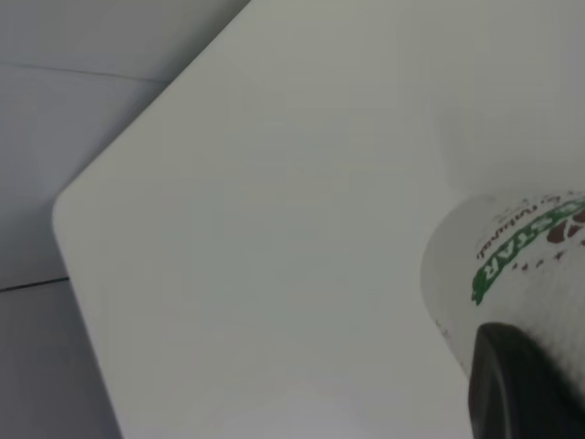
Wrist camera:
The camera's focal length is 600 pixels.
By my estimate, pixel (201,363) is 489 mm from the camera.
The real-world distance between pixel (548,415) and pixel (109,180) is approximately 494 mm.
In this image, the depth of pixel (507,30) is roughly 317 mm.
As the crow flies, pixel (338,382) to pixel (507,30) is 243 mm.
Along the camera's viewing axis, pixel (407,302) is 370 mm out.
Along the camera's viewing axis, pixel (109,180) is 536 mm out.
